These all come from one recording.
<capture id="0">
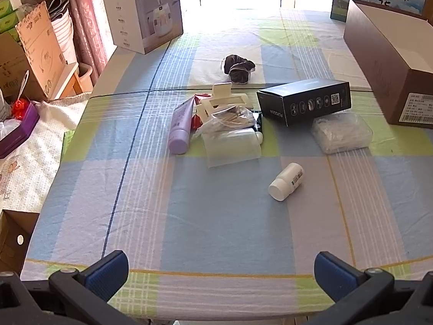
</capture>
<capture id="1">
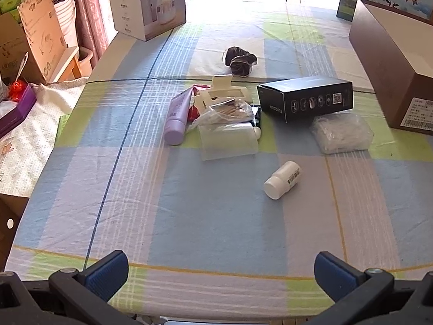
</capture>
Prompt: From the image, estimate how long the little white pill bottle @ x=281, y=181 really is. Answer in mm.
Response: 53 mm

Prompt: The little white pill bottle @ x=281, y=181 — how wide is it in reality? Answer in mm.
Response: 28 mm

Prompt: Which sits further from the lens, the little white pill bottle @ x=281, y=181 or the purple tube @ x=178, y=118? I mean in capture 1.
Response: The purple tube

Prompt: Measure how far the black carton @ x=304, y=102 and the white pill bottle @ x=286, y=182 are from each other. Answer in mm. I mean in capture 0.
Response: 127 mm

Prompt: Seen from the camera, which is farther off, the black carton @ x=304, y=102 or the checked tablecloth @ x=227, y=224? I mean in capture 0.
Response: The black carton

